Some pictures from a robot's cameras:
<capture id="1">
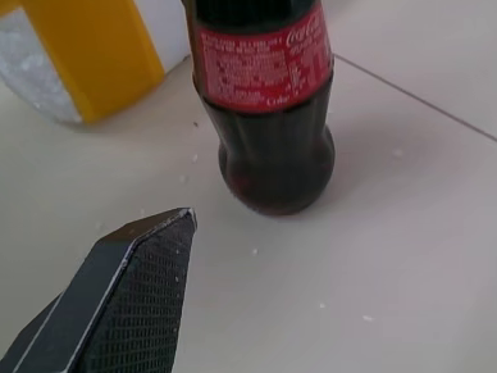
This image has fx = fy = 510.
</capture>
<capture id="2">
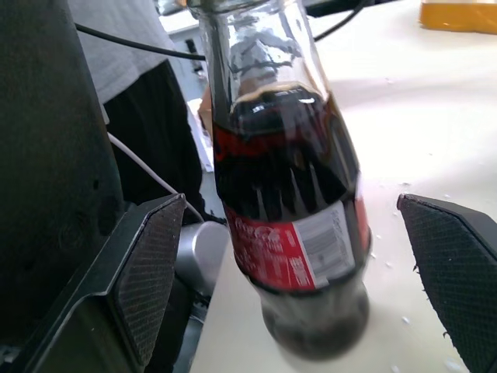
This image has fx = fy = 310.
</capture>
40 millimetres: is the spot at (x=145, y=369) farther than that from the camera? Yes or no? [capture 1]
yes
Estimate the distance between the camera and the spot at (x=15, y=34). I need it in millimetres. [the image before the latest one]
Roughly 232 millimetres.
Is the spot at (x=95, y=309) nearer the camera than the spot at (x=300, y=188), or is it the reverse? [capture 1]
The spot at (x=95, y=309) is nearer.
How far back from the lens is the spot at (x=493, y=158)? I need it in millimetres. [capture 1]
I'd estimate 263 millimetres.
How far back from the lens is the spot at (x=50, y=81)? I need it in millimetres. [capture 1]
Looks like 259 millimetres.
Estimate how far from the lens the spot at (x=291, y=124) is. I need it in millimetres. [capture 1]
Estimated at 201 millimetres.
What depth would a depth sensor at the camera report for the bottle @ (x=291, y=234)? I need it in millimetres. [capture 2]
101 millimetres, roughly.
